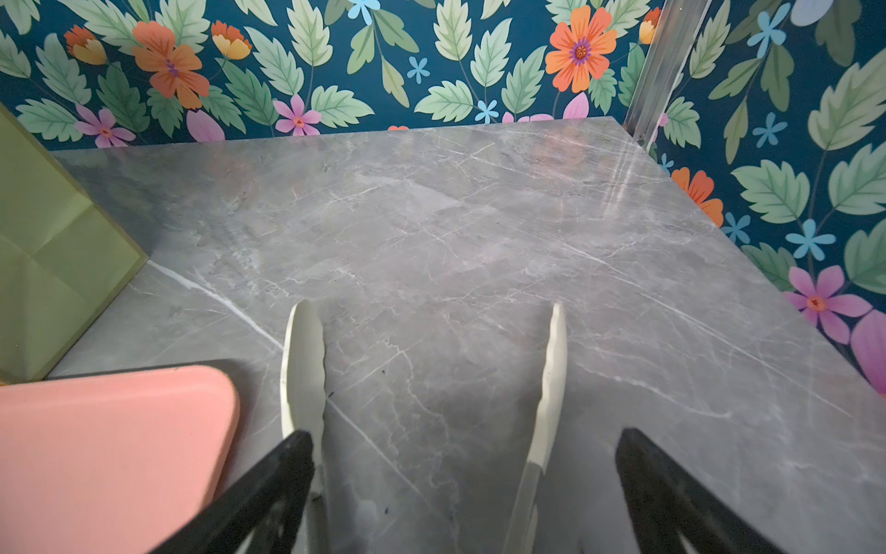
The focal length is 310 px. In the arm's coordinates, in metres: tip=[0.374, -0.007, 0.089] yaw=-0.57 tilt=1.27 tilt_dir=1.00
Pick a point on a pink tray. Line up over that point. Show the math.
Pink tray: at (115, 447)
Going straight down, the gripper lands at: (465, 506)
Gap right in the picture ≈ -0.186 m
Gap up in the picture ≈ 0.027 m
Picture right, in the arm's axes = (cos(yaw), sin(yaw)) = (cos(-0.57), sin(-0.57)) = (0.842, -0.540)
Picture up, in the arm's axes = (-sin(yaw), cos(yaw)) = (0.540, 0.842)
Move = gap right · picture right + gap up · picture up = -0.186 · (0.842, -0.540) + 0.027 · (0.540, 0.842) = (-0.142, 0.123) m
New position = tip + move = (0.374, -0.007) + (-0.142, 0.123) = (0.232, 0.116) m
Length of the move = √((-0.142)² + 0.123²) = 0.188 m
Lined up before the move (within 0.02 m)? 0.188 ≥ 0.02, so no
